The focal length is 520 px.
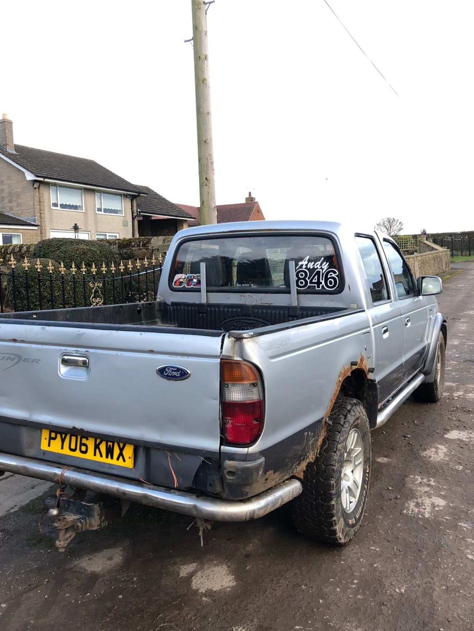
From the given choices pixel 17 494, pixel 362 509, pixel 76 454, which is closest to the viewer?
pixel 76 454

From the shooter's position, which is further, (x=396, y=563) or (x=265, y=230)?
(x=265, y=230)

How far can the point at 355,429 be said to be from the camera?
10.4ft

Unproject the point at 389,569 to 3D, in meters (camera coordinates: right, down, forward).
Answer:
(0.83, 1.38, 2.83)

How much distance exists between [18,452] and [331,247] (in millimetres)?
2411

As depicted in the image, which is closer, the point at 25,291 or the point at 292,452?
the point at 292,452

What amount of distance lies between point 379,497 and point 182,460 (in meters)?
1.94

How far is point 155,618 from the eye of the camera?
2.49 m

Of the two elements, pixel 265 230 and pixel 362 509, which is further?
pixel 265 230

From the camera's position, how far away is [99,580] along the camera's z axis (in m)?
2.81

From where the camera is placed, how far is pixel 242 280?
4106 millimetres

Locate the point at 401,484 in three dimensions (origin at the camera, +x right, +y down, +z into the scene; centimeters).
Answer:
(122, 125, 385)

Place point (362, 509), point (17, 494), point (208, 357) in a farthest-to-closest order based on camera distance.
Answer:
point (17, 494) → point (362, 509) → point (208, 357)

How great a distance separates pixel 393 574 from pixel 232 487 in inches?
47.1

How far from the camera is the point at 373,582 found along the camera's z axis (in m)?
2.72

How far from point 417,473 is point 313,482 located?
1623 millimetres

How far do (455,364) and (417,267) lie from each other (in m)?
14.9

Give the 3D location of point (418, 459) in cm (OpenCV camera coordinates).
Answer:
(151, 119, 431)

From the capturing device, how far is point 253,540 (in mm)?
3168

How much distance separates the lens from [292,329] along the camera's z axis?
8.15 ft

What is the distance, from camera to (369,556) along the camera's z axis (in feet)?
9.76

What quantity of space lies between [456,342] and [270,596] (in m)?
7.95

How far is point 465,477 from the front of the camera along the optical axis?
394cm
